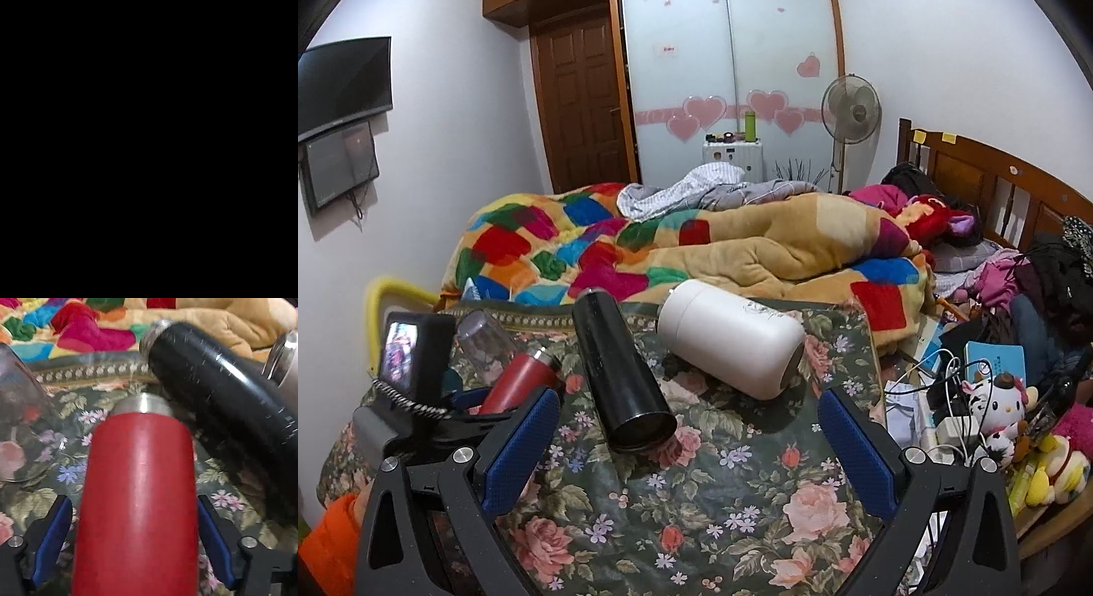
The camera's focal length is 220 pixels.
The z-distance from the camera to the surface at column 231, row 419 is fourteen centimetres.
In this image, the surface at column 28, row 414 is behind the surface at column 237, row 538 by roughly four centimetres.
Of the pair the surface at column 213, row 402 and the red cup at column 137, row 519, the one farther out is the surface at column 213, row 402.
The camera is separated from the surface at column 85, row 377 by twenty-nine centimetres.
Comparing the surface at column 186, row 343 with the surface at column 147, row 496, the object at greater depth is the surface at column 186, row 343.
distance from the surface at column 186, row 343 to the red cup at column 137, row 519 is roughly thirteen centimetres
